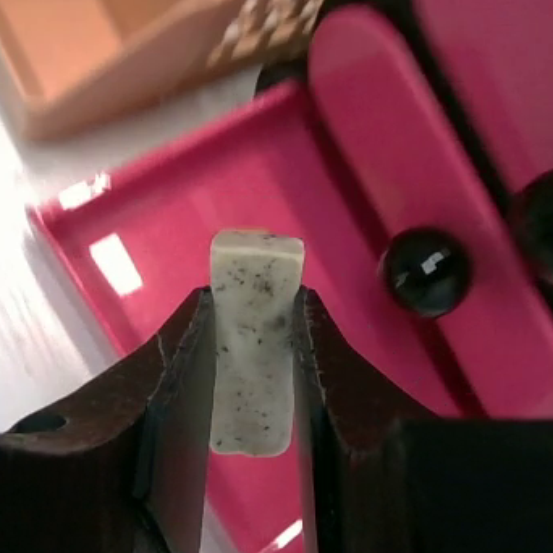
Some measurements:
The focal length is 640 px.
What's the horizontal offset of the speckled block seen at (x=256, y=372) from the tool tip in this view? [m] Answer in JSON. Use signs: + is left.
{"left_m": -0.001}
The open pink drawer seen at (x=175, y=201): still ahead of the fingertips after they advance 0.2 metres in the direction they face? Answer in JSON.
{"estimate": false}
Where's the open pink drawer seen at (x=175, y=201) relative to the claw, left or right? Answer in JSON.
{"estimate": "left"}
